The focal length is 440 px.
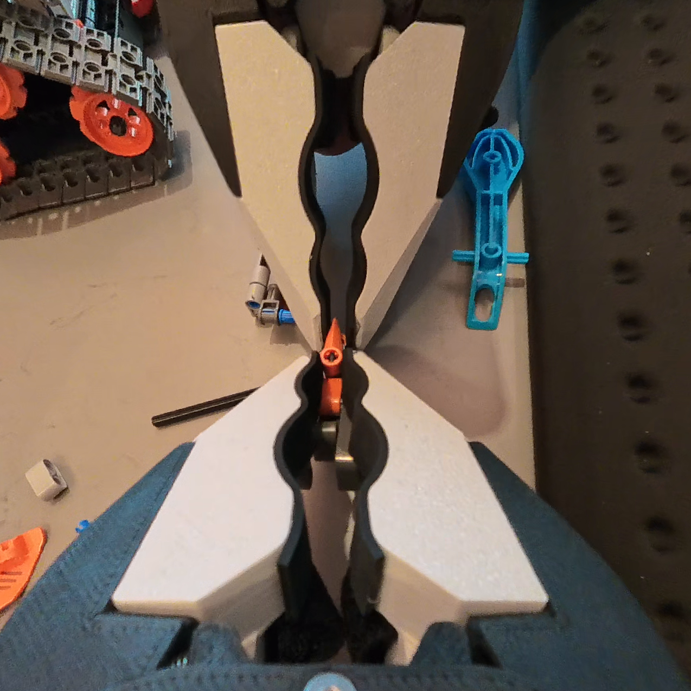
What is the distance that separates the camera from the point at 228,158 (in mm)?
133

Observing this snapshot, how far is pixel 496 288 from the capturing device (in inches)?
6.87

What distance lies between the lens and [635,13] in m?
0.216

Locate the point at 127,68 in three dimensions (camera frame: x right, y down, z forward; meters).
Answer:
(-0.097, -0.120, 0.207)

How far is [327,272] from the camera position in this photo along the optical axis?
197mm

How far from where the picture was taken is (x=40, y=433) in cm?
17.4

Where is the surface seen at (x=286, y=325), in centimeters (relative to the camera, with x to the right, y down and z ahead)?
(-2.5, -0.7, 18.6)

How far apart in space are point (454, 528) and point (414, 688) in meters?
0.029

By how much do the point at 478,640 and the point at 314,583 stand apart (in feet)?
0.312

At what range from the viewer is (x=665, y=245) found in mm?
160

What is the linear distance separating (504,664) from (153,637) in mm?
47

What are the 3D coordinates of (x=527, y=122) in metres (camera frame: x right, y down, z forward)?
(0.080, -0.096, 0.211)

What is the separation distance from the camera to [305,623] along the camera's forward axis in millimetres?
131

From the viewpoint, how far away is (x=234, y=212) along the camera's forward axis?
21.9 cm

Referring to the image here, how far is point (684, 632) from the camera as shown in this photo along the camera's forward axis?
106mm
